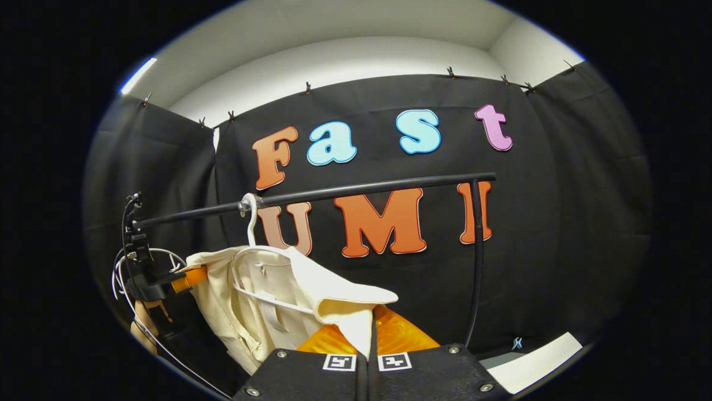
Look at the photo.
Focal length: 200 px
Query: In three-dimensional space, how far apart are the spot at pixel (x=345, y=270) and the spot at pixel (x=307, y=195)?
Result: around 26.0 inches
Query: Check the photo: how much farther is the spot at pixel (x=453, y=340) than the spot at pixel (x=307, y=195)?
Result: around 16.2 inches
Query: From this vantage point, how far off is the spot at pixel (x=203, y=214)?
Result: around 11.1 inches
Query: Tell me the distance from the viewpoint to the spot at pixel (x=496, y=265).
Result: around 28.3 inches
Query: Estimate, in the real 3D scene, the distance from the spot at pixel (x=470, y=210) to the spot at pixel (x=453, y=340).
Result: around 33.8 inches
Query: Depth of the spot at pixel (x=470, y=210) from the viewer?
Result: around 30.0 inches
